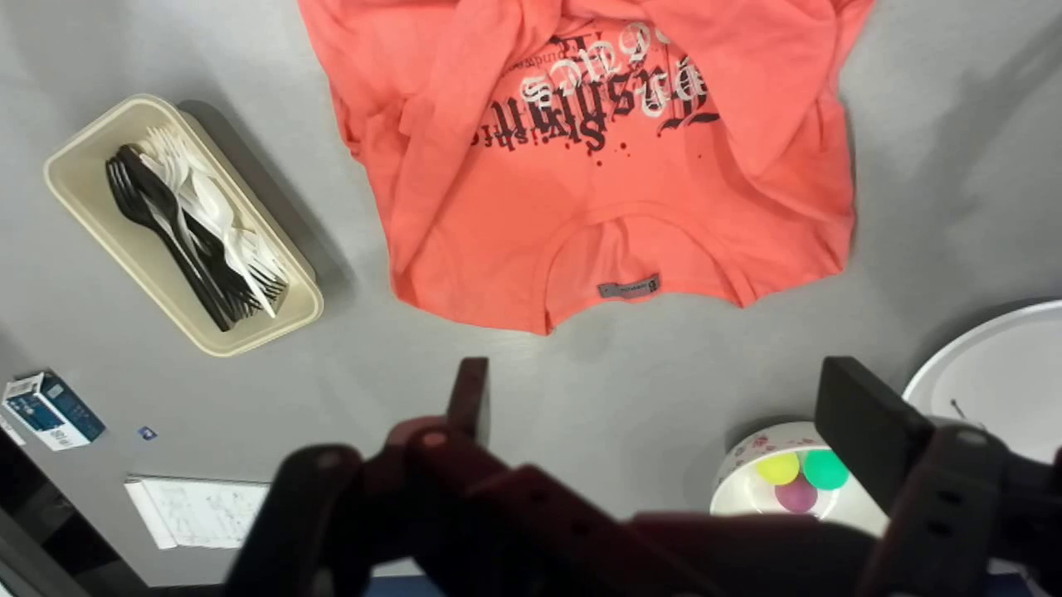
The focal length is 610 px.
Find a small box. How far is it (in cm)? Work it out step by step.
Position in the image: (42, 400)
Endpoints: (19, 380), (84, 445)
Span in pixels = sqrt((84 - 19)^2 + (445 - 380)^2) = 92 px
True span ≈ 10.1 cm
Distance from the camera = focal length * true span / span in pixels = 610 * 10.1 / 92 = 67.0 cm
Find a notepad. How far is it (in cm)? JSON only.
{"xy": [197, 511], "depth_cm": 80.8}
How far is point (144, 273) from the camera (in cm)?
54.5
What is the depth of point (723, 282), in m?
0.526
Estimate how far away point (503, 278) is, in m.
0.549
